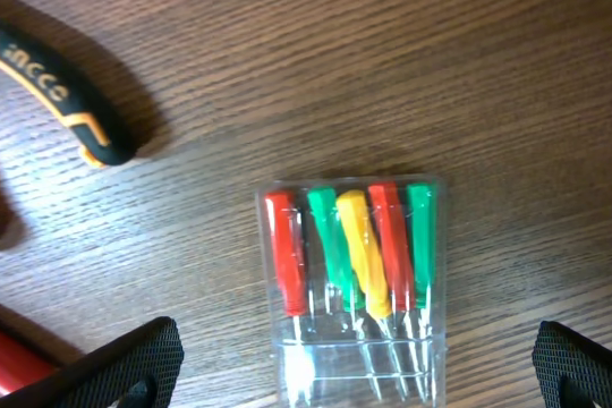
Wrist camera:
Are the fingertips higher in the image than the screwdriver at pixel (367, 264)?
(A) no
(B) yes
A
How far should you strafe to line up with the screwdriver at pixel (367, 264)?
0.4 cm right
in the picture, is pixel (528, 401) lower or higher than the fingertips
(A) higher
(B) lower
B
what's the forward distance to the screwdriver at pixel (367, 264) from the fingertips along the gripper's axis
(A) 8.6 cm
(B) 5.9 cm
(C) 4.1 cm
B
